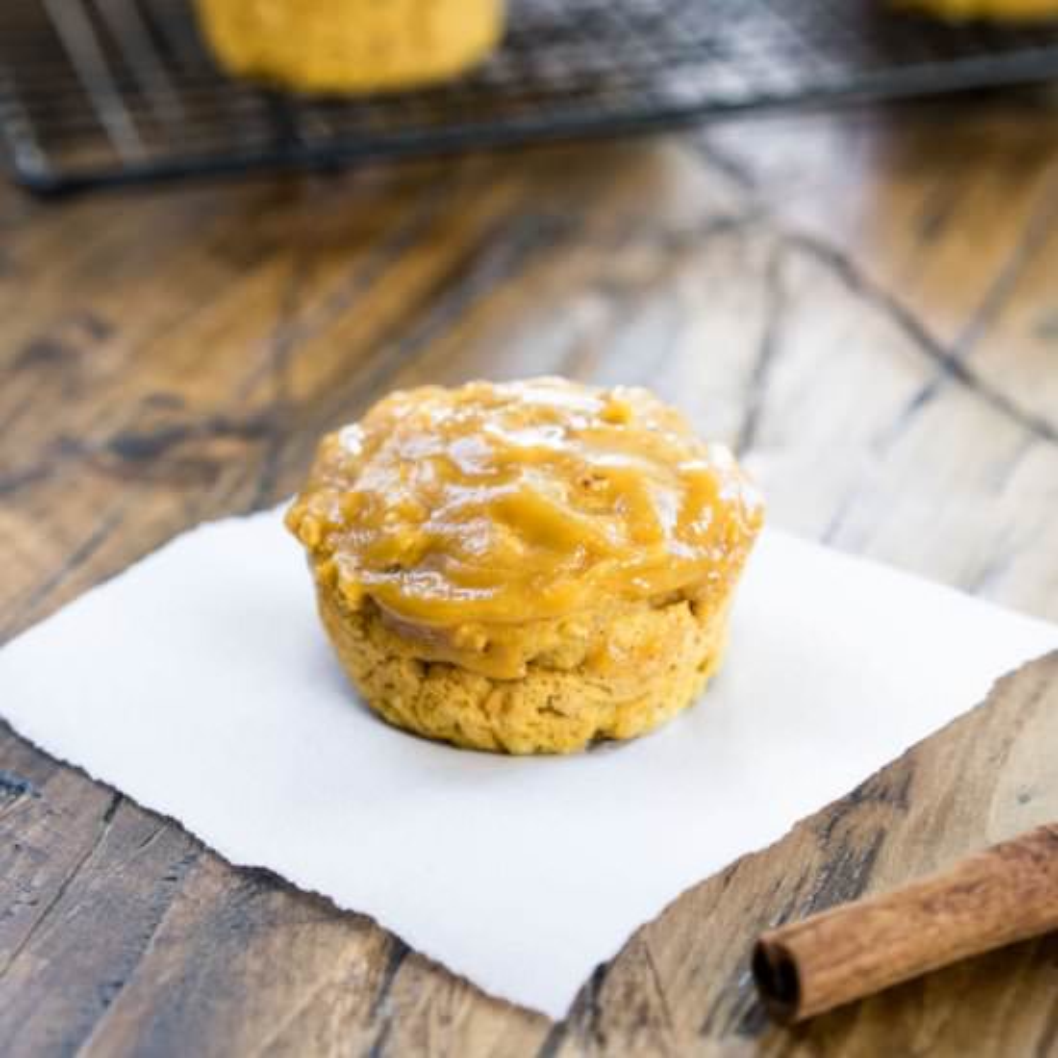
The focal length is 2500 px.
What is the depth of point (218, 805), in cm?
37.6
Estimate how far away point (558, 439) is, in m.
0.390
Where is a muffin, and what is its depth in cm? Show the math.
Location: (526, 560)
Opposite edges: (306, 549), (737, 572)
Apparent span = √((737 − 306)² + (572 − 549)²) = 432 px
Physical span ≈ 6.6 cm
Distance from the camera = focal length × physical span ÷ apparent span = 2500 × 6.6 ÷ 432 = 38.2 cm
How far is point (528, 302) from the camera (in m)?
0.541
